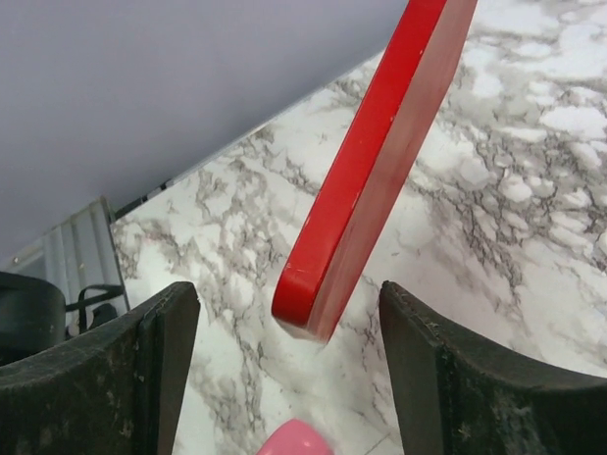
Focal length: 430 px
Where does the red lid at (x=361, y=188) sit, left or right, with respect to the gripper? Answer in a sentence.
For the red lid at (x=361, y=188), it's right.
how far from the marble are the gripper tips right now
Answer in a sentence.
The gap is 26.6 centimeters.
find the forward offset of the red lid at (x=361, y=188) from the fingertips along the tool axis
Tell me briefly.
1.2 centimeters in the pointing direction.
